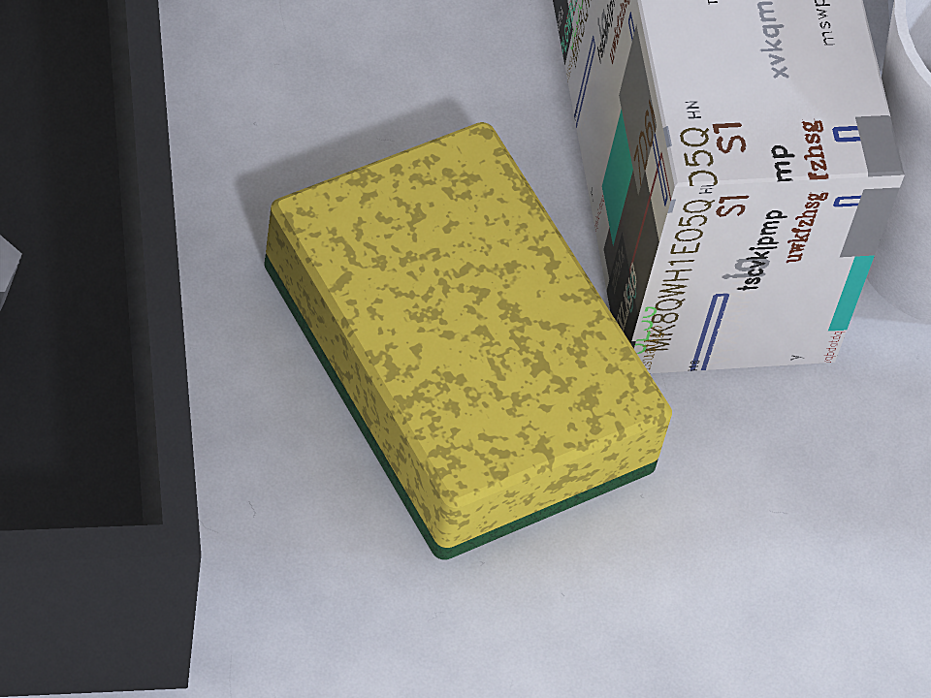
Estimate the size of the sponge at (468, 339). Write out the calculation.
True span ≈ 11.4 cm
Edges: (366, 165), (567, 508)
Apparent span = sqrt((567 - 366)^2 + (508 - 165)^2) = 398 px
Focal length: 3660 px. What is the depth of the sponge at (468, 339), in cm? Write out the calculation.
Distance = focal length * true span / apparent span = 3660 * 11.4 / 398 = 104.8 cm
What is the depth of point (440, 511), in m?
0.994
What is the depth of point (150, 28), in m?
1.006
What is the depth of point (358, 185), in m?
1.038
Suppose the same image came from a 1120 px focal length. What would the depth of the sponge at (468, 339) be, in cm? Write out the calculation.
Distance = focal length * true span / apparent span = 1120 * 11.4 / 398 = 32.1 cm
